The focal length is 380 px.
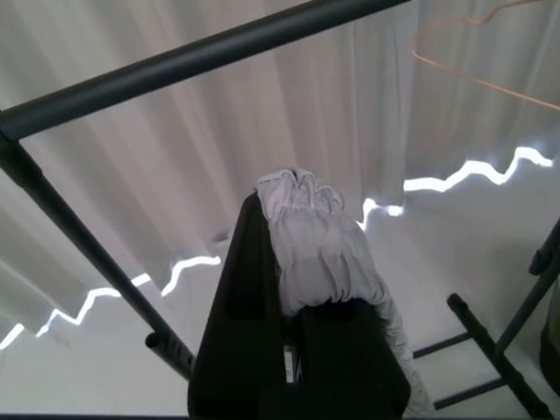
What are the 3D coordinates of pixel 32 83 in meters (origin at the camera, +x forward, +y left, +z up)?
(0.858, 0.599, 0.308)

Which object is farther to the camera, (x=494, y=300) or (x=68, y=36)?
(x=494, y=300)

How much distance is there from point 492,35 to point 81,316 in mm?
1740

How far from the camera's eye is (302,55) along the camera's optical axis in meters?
1.042

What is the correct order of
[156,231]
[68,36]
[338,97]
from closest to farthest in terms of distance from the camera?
[68,36] < [338,97] < [156,231]

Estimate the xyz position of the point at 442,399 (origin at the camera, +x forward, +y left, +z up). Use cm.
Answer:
(111.3, -45.9, -53.9)

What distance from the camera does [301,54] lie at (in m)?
1.038

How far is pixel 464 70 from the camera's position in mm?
1237

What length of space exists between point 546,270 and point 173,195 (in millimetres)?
1014

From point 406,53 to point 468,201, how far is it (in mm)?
714

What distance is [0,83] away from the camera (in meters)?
0.826

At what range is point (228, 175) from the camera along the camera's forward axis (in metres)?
1.255

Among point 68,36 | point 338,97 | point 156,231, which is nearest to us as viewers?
point 68,36

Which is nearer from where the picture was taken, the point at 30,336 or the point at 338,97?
the point at 338,97

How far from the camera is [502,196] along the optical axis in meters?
1.547

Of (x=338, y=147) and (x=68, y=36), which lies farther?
(x=338, y=147)

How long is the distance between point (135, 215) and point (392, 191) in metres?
0.972

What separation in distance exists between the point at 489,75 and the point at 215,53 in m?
1.310

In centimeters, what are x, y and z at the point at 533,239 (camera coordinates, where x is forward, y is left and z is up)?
(141.5, -88.9, -10.5)

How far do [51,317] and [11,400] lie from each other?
0.318 meters

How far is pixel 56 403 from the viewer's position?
1.264m

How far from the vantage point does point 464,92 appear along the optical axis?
51.32 inches

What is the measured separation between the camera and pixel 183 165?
1.183 metres
